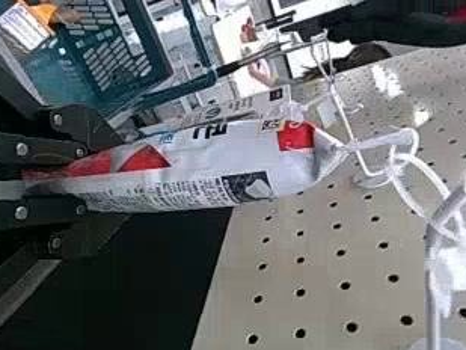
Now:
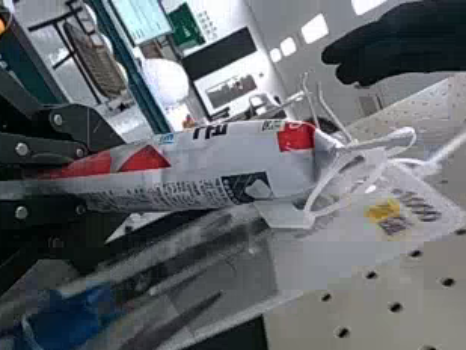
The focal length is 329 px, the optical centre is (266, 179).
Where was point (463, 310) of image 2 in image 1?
[324, 181]
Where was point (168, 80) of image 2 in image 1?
out of view
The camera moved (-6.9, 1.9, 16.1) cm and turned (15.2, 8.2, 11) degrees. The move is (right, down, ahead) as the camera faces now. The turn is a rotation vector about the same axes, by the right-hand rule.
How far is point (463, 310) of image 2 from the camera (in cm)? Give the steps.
Match in image 1: (324, 181)
Lens distortion: small
Without the rotation = (324, 181) rotated by (-15.2, -8.2, -11) degrees = (285, 262)
Parallax in x = 285 − 463 = -178 px
Pixels from centre = 285 − 266 = 19 px
Depth = (focal length × move right − pixels from centre × move ahead) / parallax = (329 × (-6.9) − 19 × 16.1) / (-178) = (-2270.1 − 305.9) / (-178) = -2576 / (-178) = 14.5 cm
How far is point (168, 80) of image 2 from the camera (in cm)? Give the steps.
Match in image 1: out of view, so can't triangulate
Depth by eye ≈ 164.4 cm
